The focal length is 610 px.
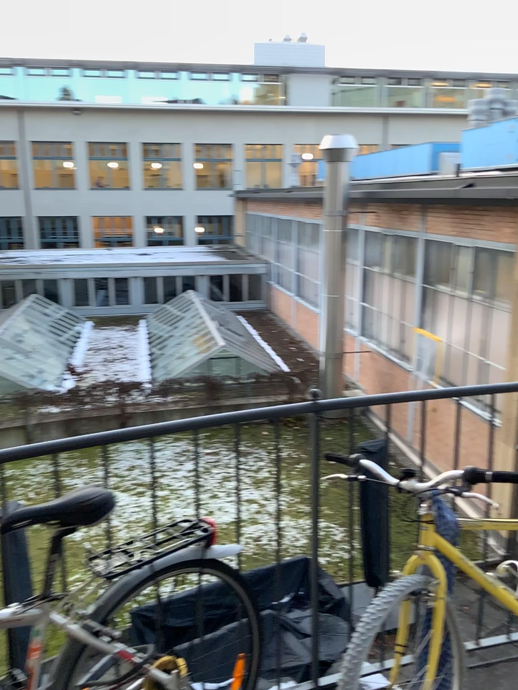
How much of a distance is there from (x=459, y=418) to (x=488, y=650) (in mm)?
871

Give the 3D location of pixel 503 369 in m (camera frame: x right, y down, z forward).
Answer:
(0.80, 0.08, 2.03)

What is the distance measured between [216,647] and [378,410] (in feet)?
2.78

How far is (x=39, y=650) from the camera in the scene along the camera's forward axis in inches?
56.5

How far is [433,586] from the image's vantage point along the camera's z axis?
1.81m

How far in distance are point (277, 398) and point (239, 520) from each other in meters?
0.38

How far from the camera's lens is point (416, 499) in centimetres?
181

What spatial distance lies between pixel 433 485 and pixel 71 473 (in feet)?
3.19

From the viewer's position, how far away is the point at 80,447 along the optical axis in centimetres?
161

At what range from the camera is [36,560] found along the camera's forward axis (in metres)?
1.44

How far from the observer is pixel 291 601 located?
1.96 metres

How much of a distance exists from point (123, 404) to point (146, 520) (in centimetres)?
33

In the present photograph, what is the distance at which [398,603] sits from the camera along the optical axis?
1760 millimetres

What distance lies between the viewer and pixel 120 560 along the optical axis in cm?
161

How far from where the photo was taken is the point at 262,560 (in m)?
1.90

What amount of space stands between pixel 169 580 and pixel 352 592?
0.64 metres

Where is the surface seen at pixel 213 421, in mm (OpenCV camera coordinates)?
(-129, 218, 1744)

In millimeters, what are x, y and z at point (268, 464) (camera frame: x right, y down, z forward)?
(28, 361, 1847)
